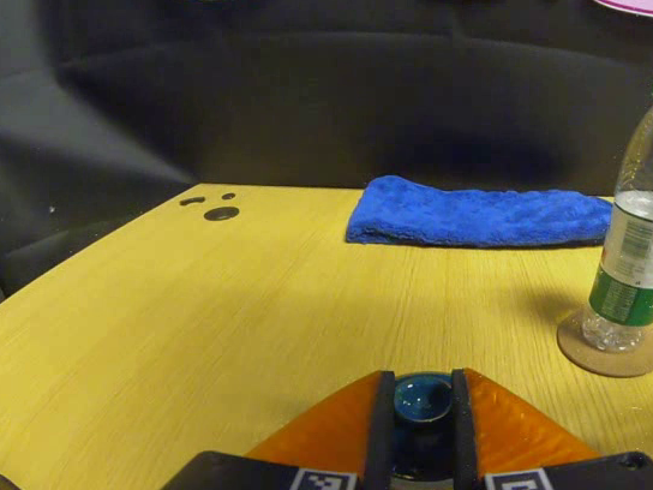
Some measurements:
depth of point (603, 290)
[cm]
roughly 21.2 centimeters
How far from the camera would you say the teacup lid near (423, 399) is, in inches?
roughly 4.9 inches
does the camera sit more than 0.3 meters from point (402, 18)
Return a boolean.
true
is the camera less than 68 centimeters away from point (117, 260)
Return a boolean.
true
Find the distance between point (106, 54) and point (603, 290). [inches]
roughly 31.3 inches
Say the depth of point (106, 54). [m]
roughly 0.525 meters
